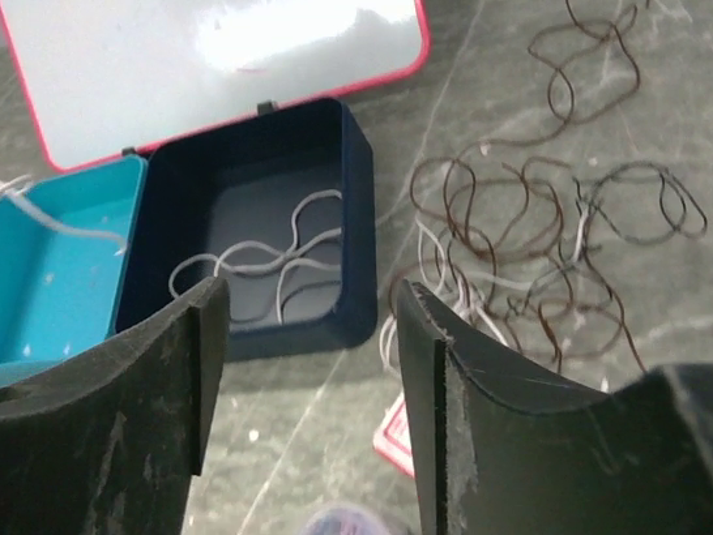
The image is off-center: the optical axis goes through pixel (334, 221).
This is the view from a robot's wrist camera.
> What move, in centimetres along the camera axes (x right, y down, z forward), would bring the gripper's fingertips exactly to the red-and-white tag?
(4.0, 11.0, 18.9)
